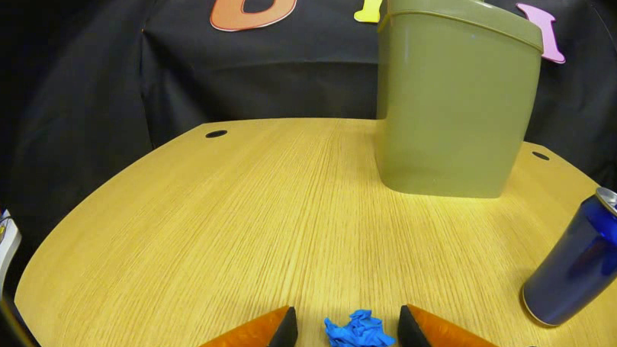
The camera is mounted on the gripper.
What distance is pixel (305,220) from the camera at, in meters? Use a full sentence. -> Seen from the camera, pixel (305,220) lies at a depth of 0.232 meters.
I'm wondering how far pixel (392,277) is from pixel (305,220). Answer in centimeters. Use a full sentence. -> The actual distance between pixel (305,220) and pixel (392,277) is close to 10.5 centimeters.
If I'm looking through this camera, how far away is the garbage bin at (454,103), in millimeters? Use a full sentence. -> Looking through the camera, the garbage bin at (454,103) is about 203 millimeters away.
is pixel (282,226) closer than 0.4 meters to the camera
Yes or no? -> yes
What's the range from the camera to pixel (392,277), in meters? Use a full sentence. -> The distance between the lens and pixel (392,277) is 0.160 meters.
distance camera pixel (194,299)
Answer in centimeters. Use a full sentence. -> Pixel (194,299) appears at a camera distance of 15.0 centimeters.
